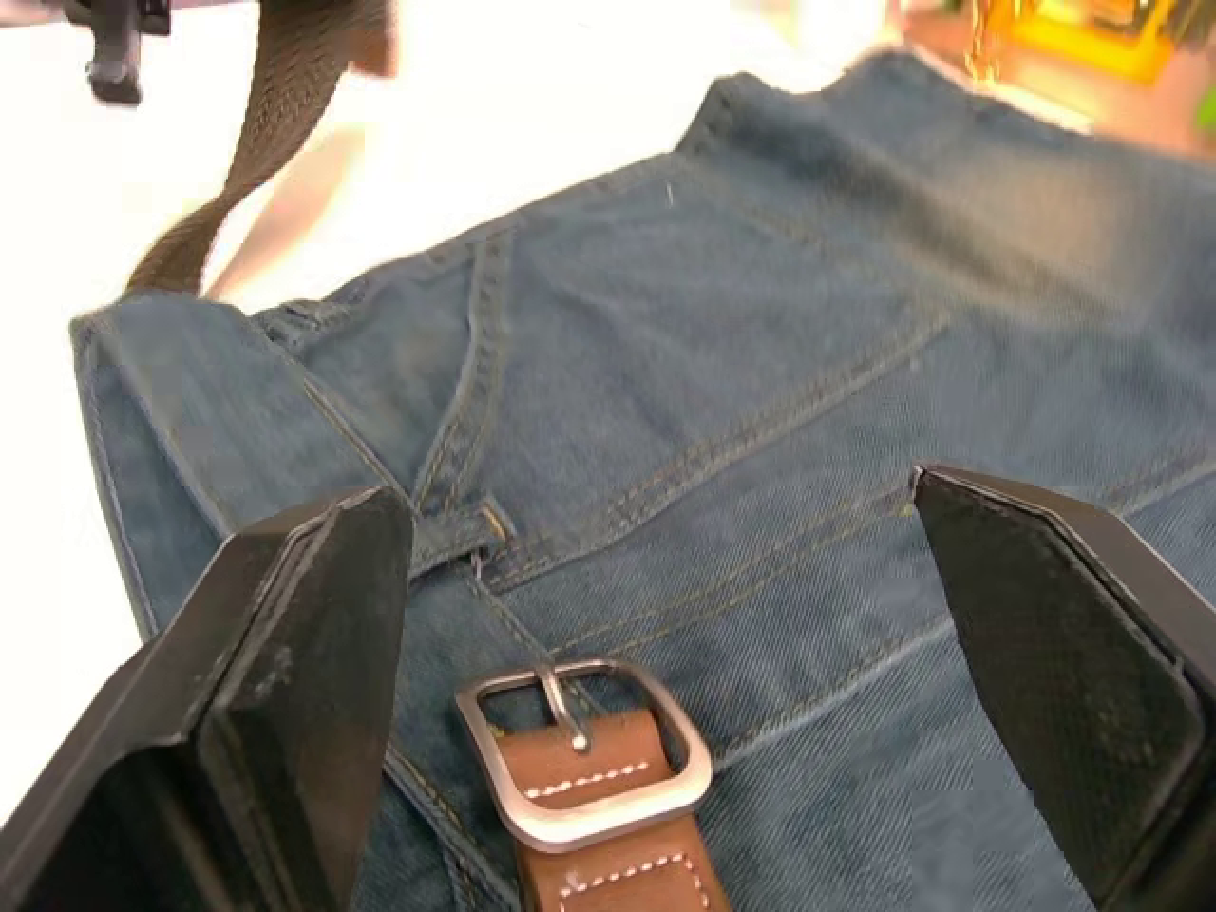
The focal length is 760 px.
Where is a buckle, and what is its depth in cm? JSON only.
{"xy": [551, 831], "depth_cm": 12.2}
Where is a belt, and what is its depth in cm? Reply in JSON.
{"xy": [593, 798], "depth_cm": 12.9}
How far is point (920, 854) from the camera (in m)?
0.141
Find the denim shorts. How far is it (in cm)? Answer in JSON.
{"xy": [652, 399], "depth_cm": 23.6}
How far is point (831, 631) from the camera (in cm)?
17.8
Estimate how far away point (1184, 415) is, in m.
0.242
